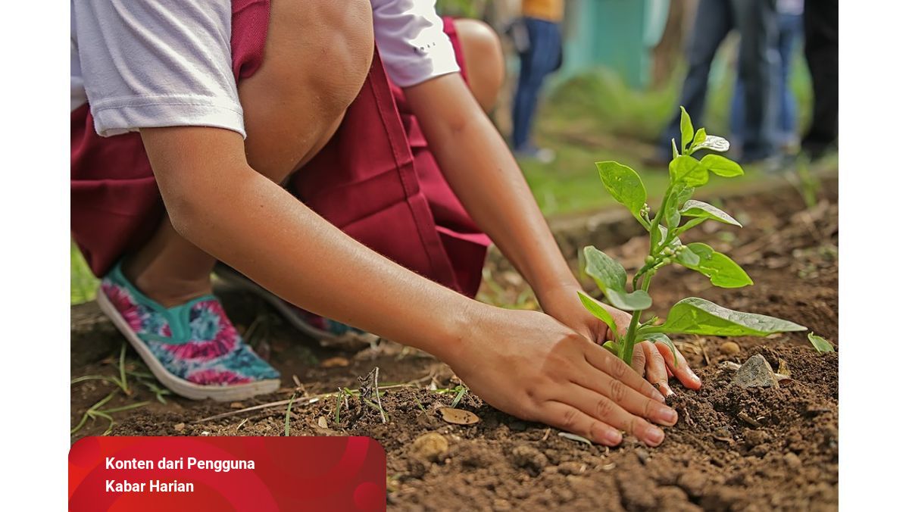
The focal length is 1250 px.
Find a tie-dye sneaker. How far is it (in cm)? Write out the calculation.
Location: (186, 343)
Edges: (101, 290), (268, 392)
Apparent size = sqrt((268 - 101)^2 + (392 - 290)^2) = 196 px
Physical size: about 18.4 cm
Distance from the camera = focal length * physical size / apparent size = 1250 * 18.4 / 196 = 117.3 cm
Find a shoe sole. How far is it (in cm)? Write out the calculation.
Location: (177, 381)
Edges: (97, 301), (272, 392)
Apparent size = sqrt((272 - 97)^2 + (392 - 301)^2) = 197 px
Physical size: about 18.1 cm
Distance from the camera = focal length * physical size / apparent size = 1250 * 18.1 / 197 = 114.8 cm
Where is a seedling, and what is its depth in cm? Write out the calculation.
Location: (673, 253)
Edges: (673, 353), (683, 107)
Apparent size = sqrt((683 - 673)^2 + (353 - 107)^2) = 246 px
Physical size: about 17.4 cm
Distance from the camera = focal length * physical size / apparent size = 1250 * 17.4 / 246 = 88.4 cm
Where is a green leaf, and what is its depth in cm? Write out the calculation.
Location: (718, 321)
Edges: (644, 329), (804, 329)
Apparent size = 804 - 644 = 160 px
Physical size: about 11.3 cm
Distance from the camera = focal length * physical size / apparent size = 1250 * 11.3 / 160 = 88.3 cm
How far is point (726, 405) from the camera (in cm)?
94.3
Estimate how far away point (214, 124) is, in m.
0.889
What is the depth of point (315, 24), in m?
0.991
